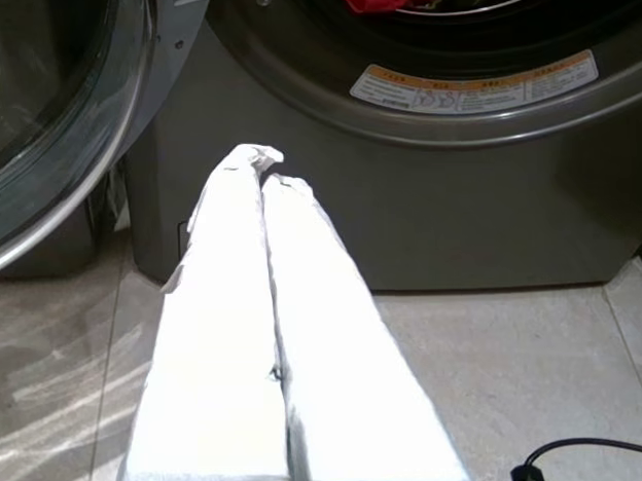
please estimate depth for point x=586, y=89 ~70.3 centimetres
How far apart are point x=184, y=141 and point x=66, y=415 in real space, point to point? ~35.3 centimetres
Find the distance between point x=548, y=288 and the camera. ~96.7 centimetres
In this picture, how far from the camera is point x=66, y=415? ~75.1 centimetres
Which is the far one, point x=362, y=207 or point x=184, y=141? point x=362, y=207
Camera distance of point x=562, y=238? ~86.8 centimetres
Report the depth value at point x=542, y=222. ~83.5 centimetres
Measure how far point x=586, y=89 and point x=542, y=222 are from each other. ~18.1 centimetres
